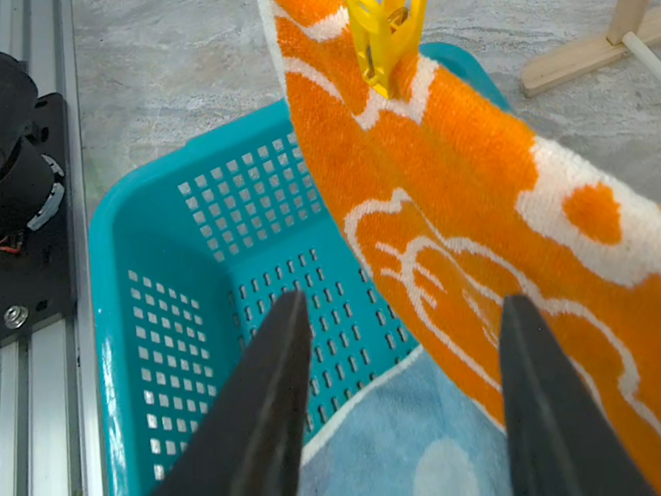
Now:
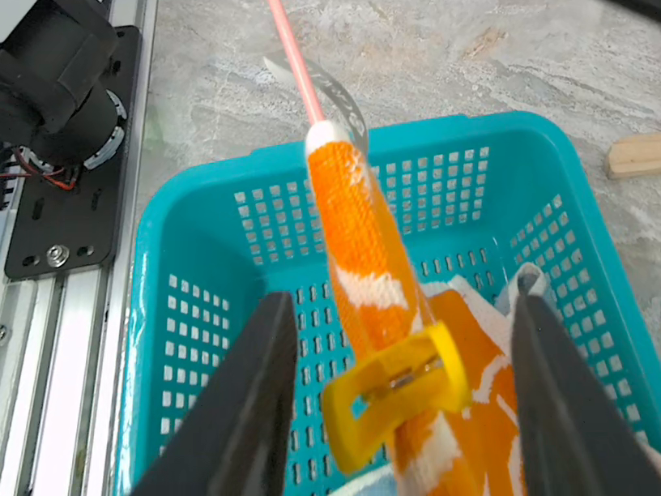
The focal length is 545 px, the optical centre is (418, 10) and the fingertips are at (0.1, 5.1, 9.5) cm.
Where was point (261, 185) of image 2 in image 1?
[203, 170]
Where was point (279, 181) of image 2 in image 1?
[219, 163]
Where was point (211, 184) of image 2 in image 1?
[154, 180]
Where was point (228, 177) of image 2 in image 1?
[168, 170]
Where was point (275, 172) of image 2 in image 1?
[215, 151]
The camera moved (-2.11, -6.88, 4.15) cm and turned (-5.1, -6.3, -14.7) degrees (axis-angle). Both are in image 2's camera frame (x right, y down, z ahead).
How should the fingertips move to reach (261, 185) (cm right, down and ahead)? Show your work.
Same point in image 1: (203, 170)
Lens distortion: small
Without the rotation = (203, 170) rotated by (5.1, 6.3, 14.7) degrees = (247, 65)
Parallax in y = 65 − 185 = -120 px
Pixels from centre = 65 − 10 = 55 px
Depth = (focal length × move down − pixels from centre × move ahead) ÷ parallax = (545 × (-6.88) − 55 × 4.15) ÷ (-120) = (-3749.6 − 228.25) ÷ (-120) = -3977.85 ÷ (-120) = 33.1 cm
Right of the camera ≈ -9.6 cm
Down from the camera ≈ 9.9 cm
From the fingertips = (right, down, depth) − fingertips = (-9.6, 9.9, 33.1) − (0.1, 5.1, 9.5) = (-9.7, 4.8, 23.6) cm
Between the fingers? no
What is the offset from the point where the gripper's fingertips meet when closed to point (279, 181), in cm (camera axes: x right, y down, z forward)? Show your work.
Same point in image 1: (219, 163)
Lens distortion: small
Without the rotation = (219, 163) rotated by (5.1, 6.3, 14.7) degrees = (262, 63)
Parallax in y = 63 − 181 = -118 px
Pixels from centre = 63 − 10 = 53 px
Depth = (focal length × move down − pixels from centre × move ahead) ÷ parallax = (545 × (-6.88) − 53 × 4.15) ÷ (-118) = (-3749.6 − 219.95) ÷ (-118) = -3969.55 ÷ (-118) = 33.6 cm
Right of the camera ≈ -8.6 cm
Down from the camera ≈ 9.8 cm
From the fingertips = (right, down, depth) − fingertips = (-8.6, 9.8, 33.6) − (0.1, 5.1, 9.5) = (-8.7, 4.7, 24.1) cm
Between the fingers? no
